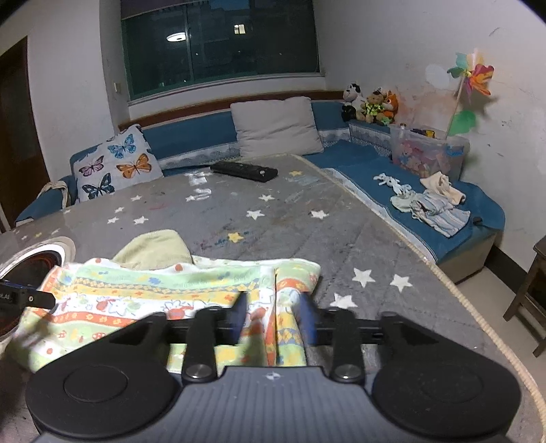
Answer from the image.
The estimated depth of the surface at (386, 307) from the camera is 19 centimeters.
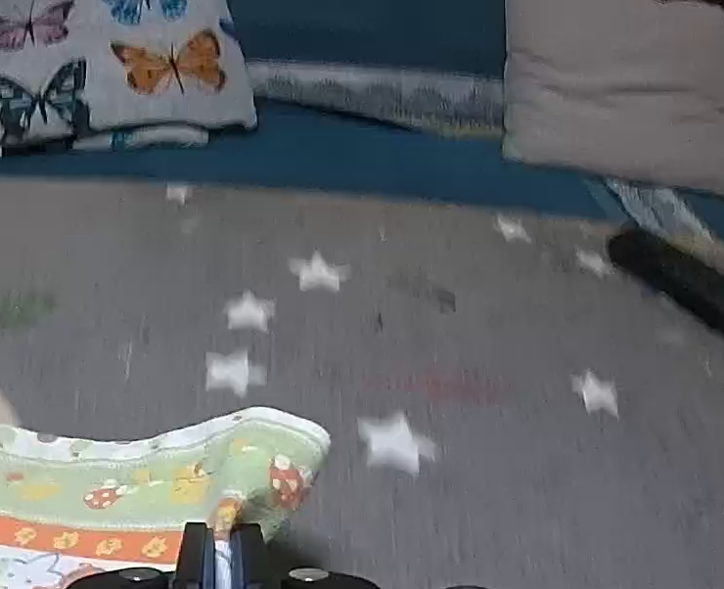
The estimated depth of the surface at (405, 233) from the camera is 41 centimeters.
